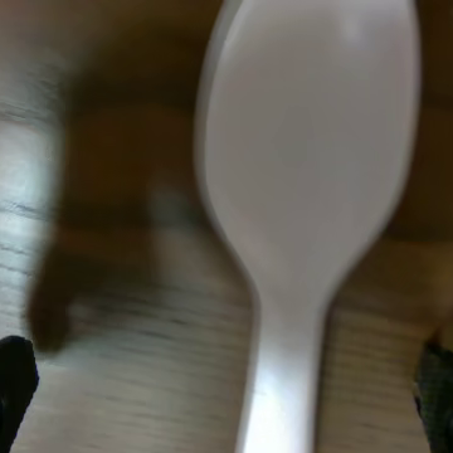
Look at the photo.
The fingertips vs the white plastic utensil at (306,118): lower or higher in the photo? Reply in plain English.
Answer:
In the photo, the fingertips appear lower than the white plastic utensil at (306,118).
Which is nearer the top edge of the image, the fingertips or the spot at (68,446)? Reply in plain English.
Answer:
The fingertips are nearer the top of the image than the spot at (68,446).
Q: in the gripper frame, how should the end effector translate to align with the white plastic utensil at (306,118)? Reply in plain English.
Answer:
The offset is 1.4 cm to the right and 5.9 cm up.
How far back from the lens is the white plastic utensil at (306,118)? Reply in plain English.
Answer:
The depth is 6.9 cm.
